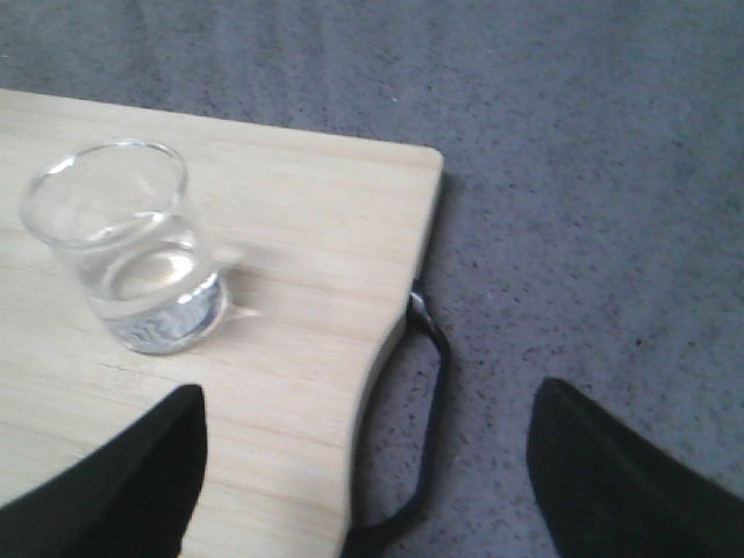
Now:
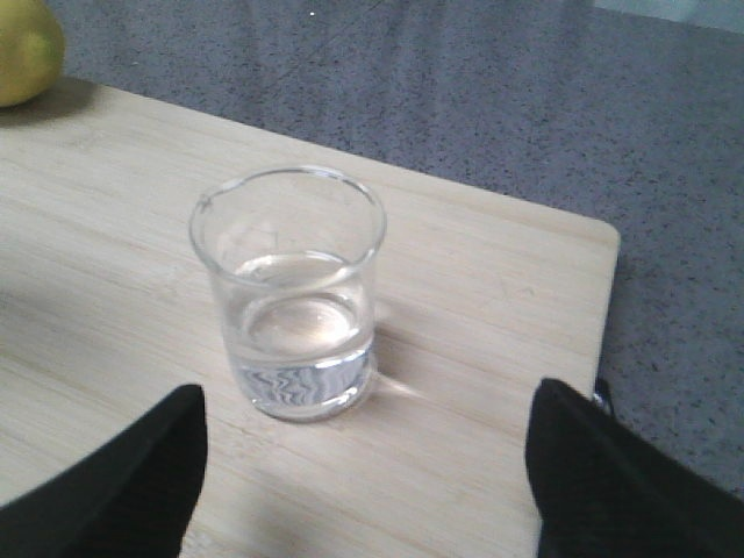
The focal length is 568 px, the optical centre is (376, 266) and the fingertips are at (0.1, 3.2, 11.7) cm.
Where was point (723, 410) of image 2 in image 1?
[526, 290]
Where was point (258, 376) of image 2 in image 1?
[122, 322]
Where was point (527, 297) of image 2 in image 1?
[360, 222]
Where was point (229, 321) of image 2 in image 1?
[85, 281]
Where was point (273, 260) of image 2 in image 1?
[114, 224]
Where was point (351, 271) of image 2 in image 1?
[167, 216]
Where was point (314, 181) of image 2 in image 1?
[124, 152]
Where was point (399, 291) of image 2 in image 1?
[251, 235]
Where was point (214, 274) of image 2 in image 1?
[54, 246]
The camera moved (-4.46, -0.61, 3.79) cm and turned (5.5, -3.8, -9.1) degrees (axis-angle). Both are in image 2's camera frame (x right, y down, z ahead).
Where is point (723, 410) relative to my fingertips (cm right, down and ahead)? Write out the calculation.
Same point in image 1: (526, 290)
Lens distortion: small
With the camera's turn undone = (526, 290) rotated by (-5.5, 3.8, 9.1) degrees = (559, 373)
Parallax in x = 559 - 723 = -164 px
Pixels from centre = 559 - 376 = 183 px
Depth = (focal length * move right - pixels from centre * move ahead) / parallax = (568 * (-4.46) - 183 * 3.79) / (-164) = (-2533.28 - 693.57) / (-164) = -3226.85 / (-164) = 19.7 cm
Right of the camera = (x - centre x) * depth / focal length = (723 - 376) * 19.7 / 568 = 12.0 cm
Down from the camera = (y - centre y) * depth / focal length = (410 - 266) * 19.7 / 568 = 5.0 cm
Offset = (right, down, depth) - fingertips = (12.0, 5.0, 19.7) - (0.1, 3.2, 11.7) = (11.9, 1.8, 8.0) cm
Would closing now pinch that exact spot? no
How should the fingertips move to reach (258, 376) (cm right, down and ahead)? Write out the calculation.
Same point in image 1: (122, 322)
Lens distortion: small
With the camera's turn undone = (122, 322) rotated by (-5.5, 3.8, 9.1) degrees = (154, 338)
Parallax in x = 154 - 258 = -104 px
Pixels from centre = 154 - 376 = -222 px
Depth = (focal length * move right - pixels from centre * move ahead) / parallax = (568 * (-4.46) - (-222) * 3.79) / (-104) = (-2533.28 - (-841.38)) / (-104) = -1691.9 / (-104) = 16.3 cm
Right of the camera = (x - centre x) * depth / focal length = (258 - 376) * 16.3 / 568 = -3.4 cm
Down from the camera = (y - centre y) * depth / focal length = (376 - 266) * 16.3 / 568 = 3.2 cm
Offset = (right, down, depth) - fingertips = (-3.4, 3.2, 16.3) - (0.1, 3.2, 11.7) = (-3.5, 0.0, 4.6) cm
Would closing now pinch that exact spot? no
